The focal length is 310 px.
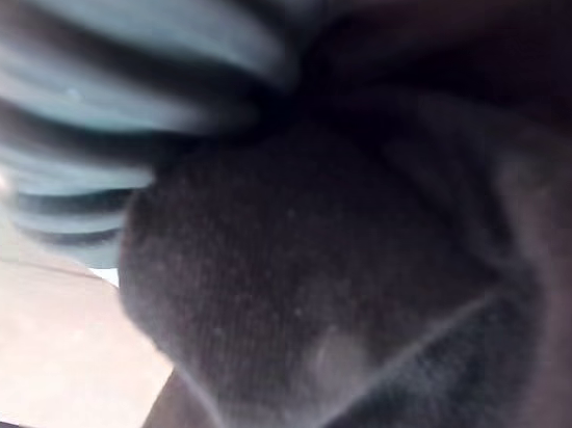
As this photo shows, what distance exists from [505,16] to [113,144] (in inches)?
2.64

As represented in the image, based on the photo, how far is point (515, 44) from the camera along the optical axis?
54 mm

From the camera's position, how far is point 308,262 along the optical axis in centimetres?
4.9

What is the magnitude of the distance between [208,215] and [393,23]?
4.3 centimetres

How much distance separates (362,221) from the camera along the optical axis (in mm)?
49

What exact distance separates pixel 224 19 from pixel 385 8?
0.026m

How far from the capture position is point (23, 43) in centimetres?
3.8

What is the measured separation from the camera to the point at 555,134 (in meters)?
0.049

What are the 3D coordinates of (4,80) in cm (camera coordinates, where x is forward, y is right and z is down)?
(4.3, -3.9, -1.9)

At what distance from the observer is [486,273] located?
1.91 inches

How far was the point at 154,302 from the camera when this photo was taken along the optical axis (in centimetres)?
5.4

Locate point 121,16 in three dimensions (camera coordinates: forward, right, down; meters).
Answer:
(0.038, -0.020, -0.024)

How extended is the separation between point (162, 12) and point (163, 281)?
40 millimetres

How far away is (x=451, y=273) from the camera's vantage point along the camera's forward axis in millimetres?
48

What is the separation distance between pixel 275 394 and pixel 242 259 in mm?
22

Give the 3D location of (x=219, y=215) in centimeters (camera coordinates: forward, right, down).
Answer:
(5.2, -1.1, 0.0)

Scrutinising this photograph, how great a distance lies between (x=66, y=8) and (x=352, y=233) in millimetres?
47

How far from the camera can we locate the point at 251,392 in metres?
0.049
